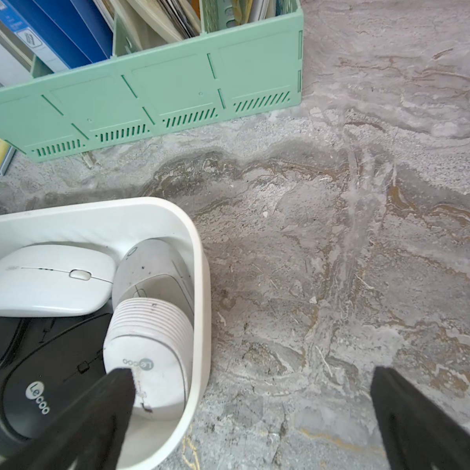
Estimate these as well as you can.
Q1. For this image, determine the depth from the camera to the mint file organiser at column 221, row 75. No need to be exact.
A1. Around 25 cm

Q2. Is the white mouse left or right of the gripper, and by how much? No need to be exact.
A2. 18 cm to the left

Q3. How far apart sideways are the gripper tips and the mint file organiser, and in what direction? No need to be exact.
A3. 3 cm to the left

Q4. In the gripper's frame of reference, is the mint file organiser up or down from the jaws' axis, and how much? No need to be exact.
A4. 10 cm up

